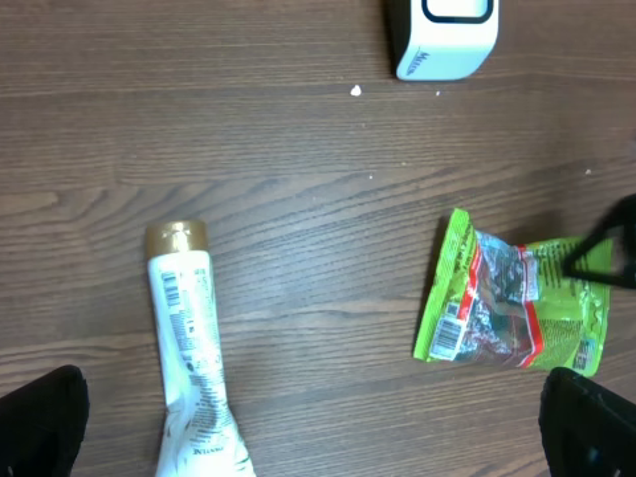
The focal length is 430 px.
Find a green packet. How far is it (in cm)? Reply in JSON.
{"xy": [513, 316], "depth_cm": 39.5}
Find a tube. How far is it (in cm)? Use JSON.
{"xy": [204, 449], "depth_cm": 30.4}
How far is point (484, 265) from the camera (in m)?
0.400
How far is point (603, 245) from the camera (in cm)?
33.4
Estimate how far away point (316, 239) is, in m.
0.394
